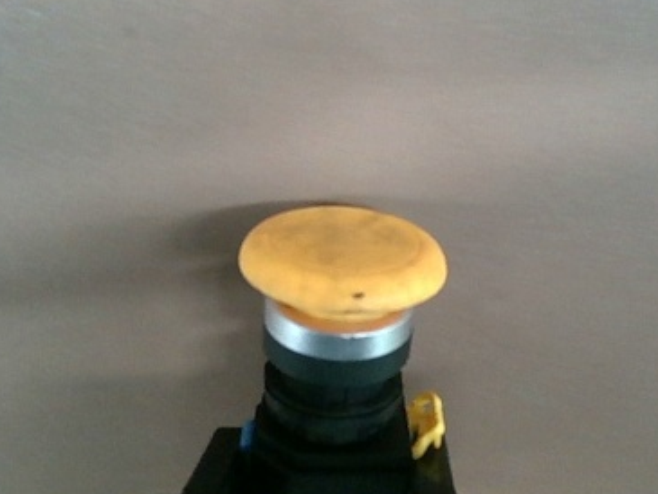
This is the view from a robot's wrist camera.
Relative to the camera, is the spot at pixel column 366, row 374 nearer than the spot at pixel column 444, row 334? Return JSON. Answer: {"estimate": true}
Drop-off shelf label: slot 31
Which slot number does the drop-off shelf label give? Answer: The label gives slot 31.
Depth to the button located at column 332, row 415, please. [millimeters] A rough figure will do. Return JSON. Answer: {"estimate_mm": 136}
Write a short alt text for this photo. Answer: Yellow-orange mushroom push button on a black base
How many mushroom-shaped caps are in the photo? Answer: There is one mushroom-shaped cap.
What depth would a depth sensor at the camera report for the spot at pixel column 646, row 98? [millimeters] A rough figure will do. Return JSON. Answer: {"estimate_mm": 144}
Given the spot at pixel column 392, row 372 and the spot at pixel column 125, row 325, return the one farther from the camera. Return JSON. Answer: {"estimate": "spot at pixel column 125, row 325"}
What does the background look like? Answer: The background is a plain, greyish-brown surface with soft shadows.
